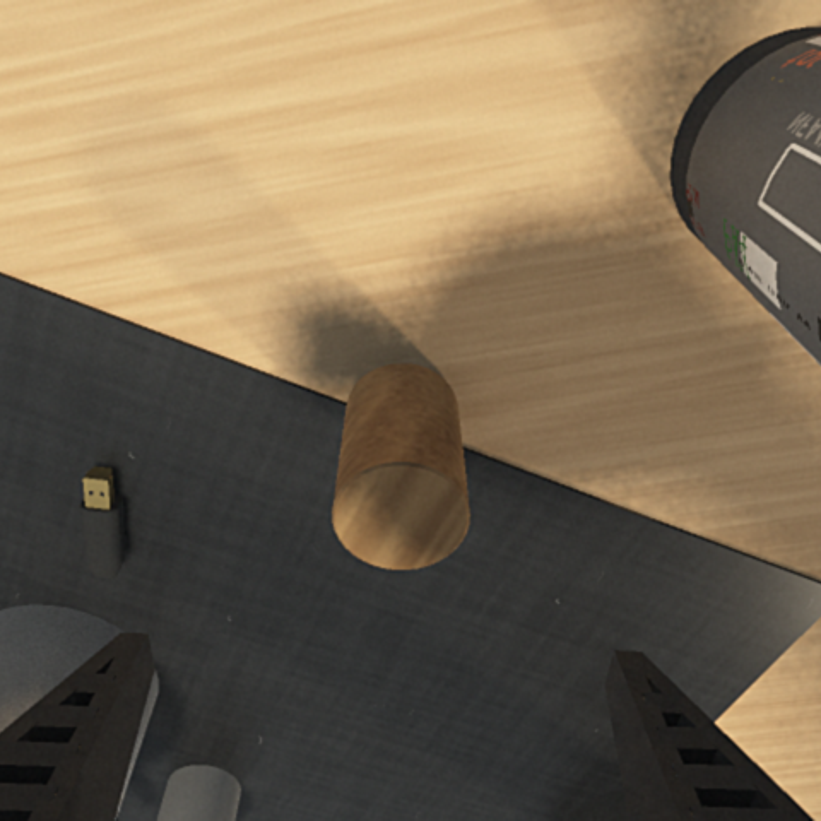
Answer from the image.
<question>How far in front of the end effector tip, along its axis, is the cylinder at (x=401, y=469)? [centimetres]</question>
<answer>7.1</answer>
<question>Quick check: fingertips to pixel (x=676, y=7), along the approach axis, how far? [centimetres]</question>
<answer>13.0</answer>
<question>Is pixel (x=529, y=726) rightward of where the gripper currently is? Return a boolean.</question>
<answer>True</answer>
<question>With 28 centimetres more along my pointing direction, would I still be short of pixel (x=529, y=726)? Return a boolean.</question>
<answer>False</answer>
